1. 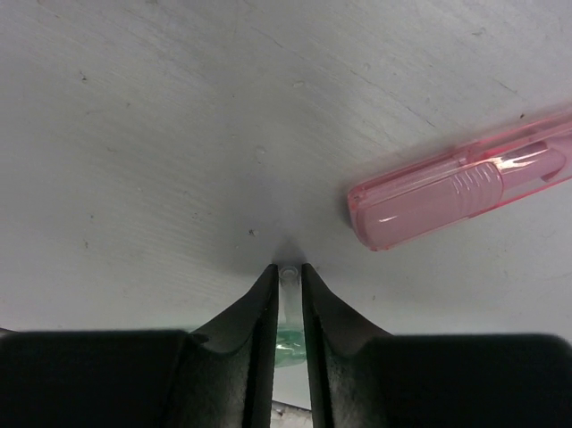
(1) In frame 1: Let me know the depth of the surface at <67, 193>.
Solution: ~12.5 cm
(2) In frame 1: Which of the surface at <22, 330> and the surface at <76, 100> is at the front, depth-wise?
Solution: the surface at <76, 100>
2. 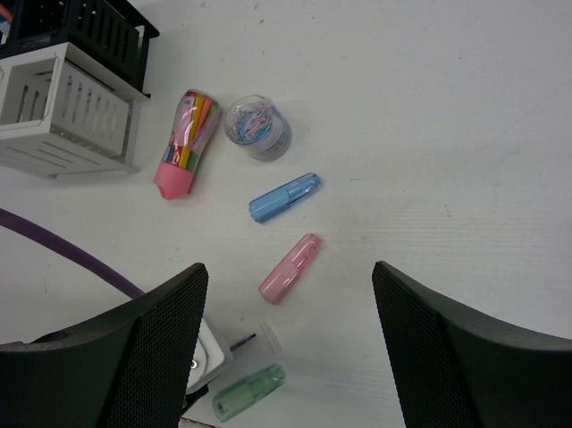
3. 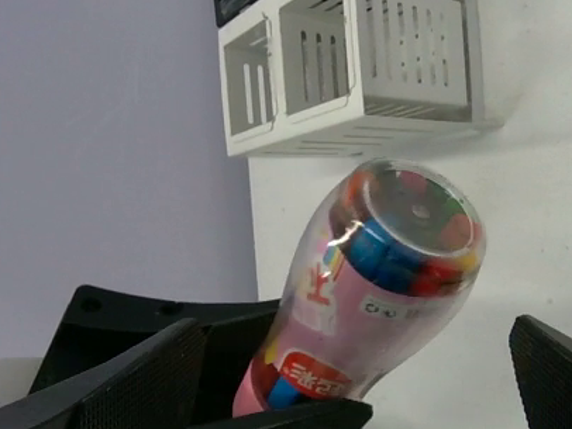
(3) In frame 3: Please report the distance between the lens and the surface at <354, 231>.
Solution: ~13.5 cm
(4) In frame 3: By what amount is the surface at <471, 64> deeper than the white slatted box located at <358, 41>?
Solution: ~7.2 cm
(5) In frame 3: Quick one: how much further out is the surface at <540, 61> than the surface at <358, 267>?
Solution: ~22.3 cm
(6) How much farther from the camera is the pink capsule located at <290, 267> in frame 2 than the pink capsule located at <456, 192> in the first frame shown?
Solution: 24.9 cm
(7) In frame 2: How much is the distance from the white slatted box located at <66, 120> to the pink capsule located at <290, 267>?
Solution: ~29.2 cm
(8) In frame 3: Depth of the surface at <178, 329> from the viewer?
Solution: ~13.8 cm
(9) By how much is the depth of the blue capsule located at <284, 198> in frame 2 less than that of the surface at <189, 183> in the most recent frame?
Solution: 37.3 cm
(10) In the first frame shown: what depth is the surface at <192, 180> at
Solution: ~12.3 cm
